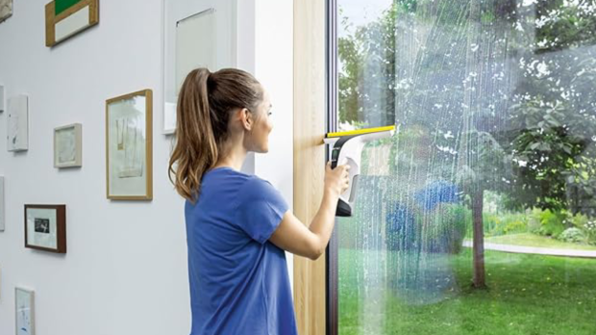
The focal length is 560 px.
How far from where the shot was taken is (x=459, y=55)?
3.98 feet

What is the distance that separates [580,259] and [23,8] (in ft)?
7.68

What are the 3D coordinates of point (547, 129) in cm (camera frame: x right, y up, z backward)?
(48, 7, -107)

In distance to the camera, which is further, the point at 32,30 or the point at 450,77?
the point at 32,30

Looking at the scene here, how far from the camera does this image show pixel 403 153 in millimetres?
1309

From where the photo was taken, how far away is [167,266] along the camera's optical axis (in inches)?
64.0

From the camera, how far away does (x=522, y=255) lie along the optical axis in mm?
1107

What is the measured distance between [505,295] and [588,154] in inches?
12.8

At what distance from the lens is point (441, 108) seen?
1.24m

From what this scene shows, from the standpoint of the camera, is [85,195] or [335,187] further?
[85,195]

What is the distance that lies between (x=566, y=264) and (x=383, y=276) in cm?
44

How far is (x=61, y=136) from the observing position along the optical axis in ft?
6.91

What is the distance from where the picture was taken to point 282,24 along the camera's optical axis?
1.41 m

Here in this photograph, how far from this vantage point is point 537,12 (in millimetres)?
1098

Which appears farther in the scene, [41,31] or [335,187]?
[41,31]

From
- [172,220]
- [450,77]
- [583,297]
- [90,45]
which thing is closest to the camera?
[583,297]

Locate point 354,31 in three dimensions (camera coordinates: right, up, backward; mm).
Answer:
(145, 350, -1436)

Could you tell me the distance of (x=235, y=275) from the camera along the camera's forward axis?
116cm

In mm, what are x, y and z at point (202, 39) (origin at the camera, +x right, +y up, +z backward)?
(-257, 342, -1500)

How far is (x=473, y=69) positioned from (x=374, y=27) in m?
0.31

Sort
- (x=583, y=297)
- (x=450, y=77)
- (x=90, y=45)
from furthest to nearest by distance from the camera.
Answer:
(x=90, y=45)
(x=450, y=77)
(x=583, y=297)

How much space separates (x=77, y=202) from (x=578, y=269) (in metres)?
1.68

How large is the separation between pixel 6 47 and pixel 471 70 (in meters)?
2.22
